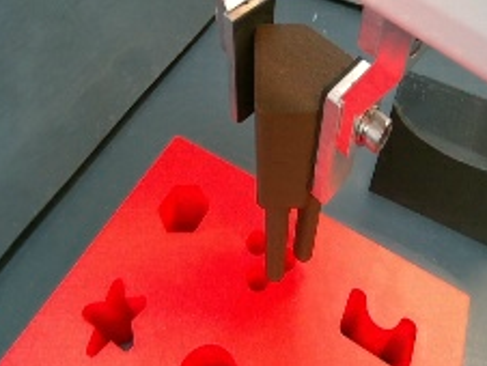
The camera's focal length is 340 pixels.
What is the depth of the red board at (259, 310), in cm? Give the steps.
Actual span: about 25.5 cm
Edges: (44, 310), (466, 310)
Apparent span = 466 - 44 = 422 px
Depth = focal length * actual span / apparent span = 340 * 25.5 / 422 = 20.5 cm
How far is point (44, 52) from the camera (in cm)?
30.0
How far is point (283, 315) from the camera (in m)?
0.201
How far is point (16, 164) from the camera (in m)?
0.279
